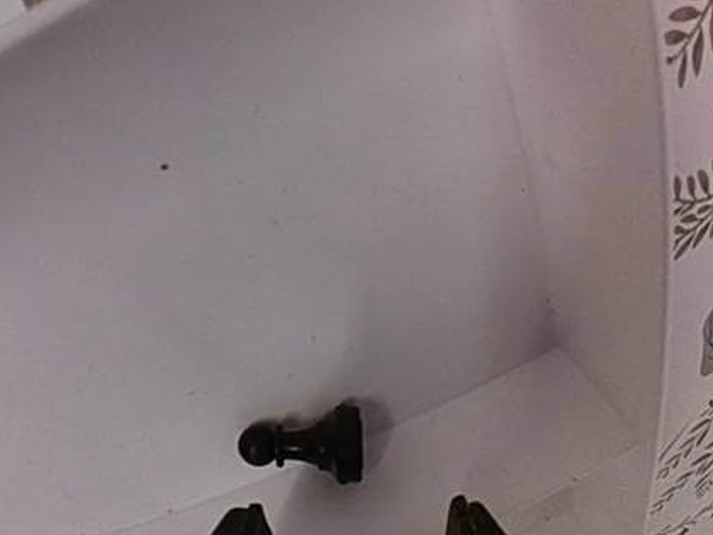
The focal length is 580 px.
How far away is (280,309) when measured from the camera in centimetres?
9.9

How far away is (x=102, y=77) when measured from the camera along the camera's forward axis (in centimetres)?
7.2

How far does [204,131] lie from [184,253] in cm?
2.0

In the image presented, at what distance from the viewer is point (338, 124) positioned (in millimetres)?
84

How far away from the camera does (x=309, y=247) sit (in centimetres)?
9.4

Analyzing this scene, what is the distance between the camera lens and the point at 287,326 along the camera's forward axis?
0.101 m

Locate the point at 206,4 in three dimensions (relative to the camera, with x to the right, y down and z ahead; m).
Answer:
(-0.020, -0.035, 0.071)

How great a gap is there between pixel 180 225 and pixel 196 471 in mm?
58

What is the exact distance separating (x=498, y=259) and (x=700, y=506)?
8.29 inches

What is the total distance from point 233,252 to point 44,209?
31mm

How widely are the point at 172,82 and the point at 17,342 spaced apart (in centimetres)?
5.3

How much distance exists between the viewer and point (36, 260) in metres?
0.083

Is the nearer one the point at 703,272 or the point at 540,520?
the point at 703,272

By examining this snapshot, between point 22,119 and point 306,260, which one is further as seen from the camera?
point 306,260

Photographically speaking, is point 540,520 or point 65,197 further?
point 540,520

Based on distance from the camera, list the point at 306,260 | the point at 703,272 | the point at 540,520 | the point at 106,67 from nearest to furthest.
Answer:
1. the point at 106,67
2. the point at 306,260
3. the point at 703,272
4. the point at 540,520

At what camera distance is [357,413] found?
0.114 m

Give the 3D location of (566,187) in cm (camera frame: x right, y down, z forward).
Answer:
(3.8, -1.4, 9.9)

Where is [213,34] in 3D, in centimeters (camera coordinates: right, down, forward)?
(-2.0, -3.2, 7.3)

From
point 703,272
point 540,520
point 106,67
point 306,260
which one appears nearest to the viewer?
point 106,67

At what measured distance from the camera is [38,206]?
3.08 inches

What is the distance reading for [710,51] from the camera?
3.79 inches
